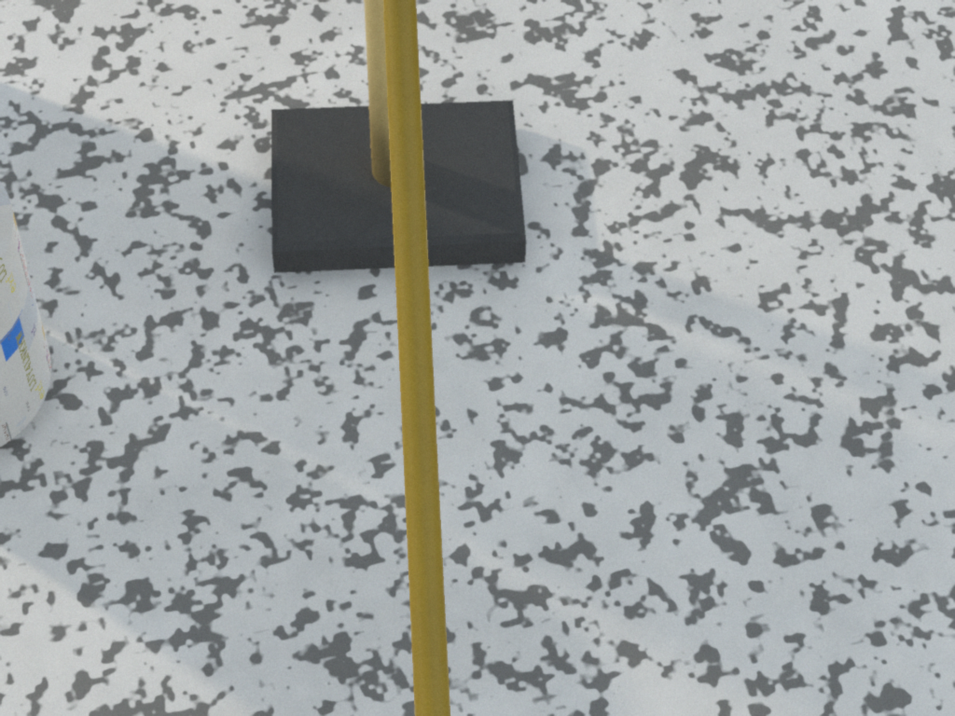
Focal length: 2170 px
**Question:** I want to know how far the spot at pixel 307,158 is from the camera. I need it in meters. Return JSON.
**Answer:** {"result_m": 0.715}

**Question:** I want to know how far the spot at pixel 427,40 is from the camera. I need it in meters. Return JSON.
**Answer:** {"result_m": 0.768}

**Question:** I want to know how far the spot at pixel 275,153 is from the camera. I need it in meters. Return JSON.
**Answer:** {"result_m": 0.717}

**Question:** I want to know how far the spot at pixel 478,323 is from the camera. I need it in meters. Return JSON.
**Answer:** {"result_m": 0.694}

**Question:** I want to know how far the spot at pixel 544,247 is from the camera. I need it in meters. Return JSON.
**Answer:** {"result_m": 0.713}

**Question:** I want to know how far the spot at pixel 352,503 is from the camera. I need it in meters. Return JSON.
**Answer:** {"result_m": 0.654}

**Question:** Please tell me the depth of the spot at pixel 658,388 as seen from the camera. I need it in meters. Return JSON.
**Answer:** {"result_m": 0.680}

**Question:** Length of the straight line joining the spot at pixel 658,388 and the spot at pixel 275,153? I need it in meters. Return JSON.
**Answer:** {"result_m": 0.151}

